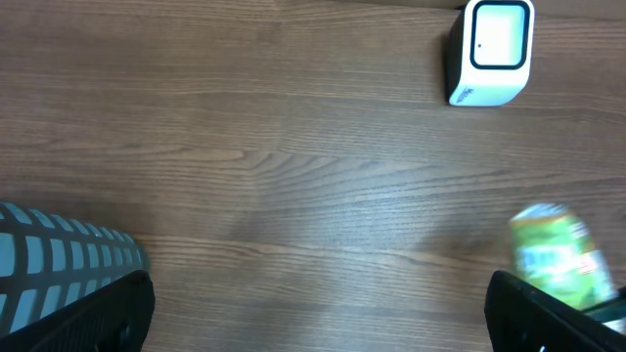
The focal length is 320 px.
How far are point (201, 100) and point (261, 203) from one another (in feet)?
0.578

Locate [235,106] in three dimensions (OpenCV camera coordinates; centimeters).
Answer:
(-11.4, -10.2, 45.5)

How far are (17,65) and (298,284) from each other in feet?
1.705

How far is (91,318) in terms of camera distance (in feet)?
0.227

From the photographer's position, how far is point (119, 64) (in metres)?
0.466

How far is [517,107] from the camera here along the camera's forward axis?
0.461 metres

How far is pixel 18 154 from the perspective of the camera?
435 mm

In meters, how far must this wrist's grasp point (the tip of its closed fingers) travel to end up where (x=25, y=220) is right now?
0.247

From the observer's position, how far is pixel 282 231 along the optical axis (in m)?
0.418

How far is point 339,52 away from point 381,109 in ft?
0.355

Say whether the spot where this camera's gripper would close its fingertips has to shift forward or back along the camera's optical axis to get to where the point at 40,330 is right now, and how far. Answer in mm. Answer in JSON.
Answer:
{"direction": "back", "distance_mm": 35}

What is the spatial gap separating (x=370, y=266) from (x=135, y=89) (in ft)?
1.360

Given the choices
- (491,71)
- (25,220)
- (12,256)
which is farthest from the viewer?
(491,71)

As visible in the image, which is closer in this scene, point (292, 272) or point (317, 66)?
point (292, 272)

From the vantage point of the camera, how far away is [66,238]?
0.846ft

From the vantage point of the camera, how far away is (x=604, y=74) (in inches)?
18.65

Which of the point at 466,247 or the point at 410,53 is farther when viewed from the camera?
the point at 410,53

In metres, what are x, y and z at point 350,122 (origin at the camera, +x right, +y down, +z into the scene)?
(0.050, -0.078, 0.452)

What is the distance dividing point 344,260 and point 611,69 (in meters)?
0.495

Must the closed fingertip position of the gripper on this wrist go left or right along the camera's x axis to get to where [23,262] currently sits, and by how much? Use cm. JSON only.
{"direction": "left", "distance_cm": 19.0}

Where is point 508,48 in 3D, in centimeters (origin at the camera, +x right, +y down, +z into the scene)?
(24.5, -16.4, 39.9)

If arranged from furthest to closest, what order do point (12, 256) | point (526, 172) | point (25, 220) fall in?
point (526, 172) → point (25, 220) → point (12, 256)

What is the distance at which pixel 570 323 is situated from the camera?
0.063 meters

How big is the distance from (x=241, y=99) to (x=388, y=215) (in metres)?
0.264

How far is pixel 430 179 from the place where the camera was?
43.6 centimetres

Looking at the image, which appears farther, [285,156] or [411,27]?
[411,27]

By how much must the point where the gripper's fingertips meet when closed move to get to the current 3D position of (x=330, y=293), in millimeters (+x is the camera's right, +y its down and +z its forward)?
(20, 114, 307)
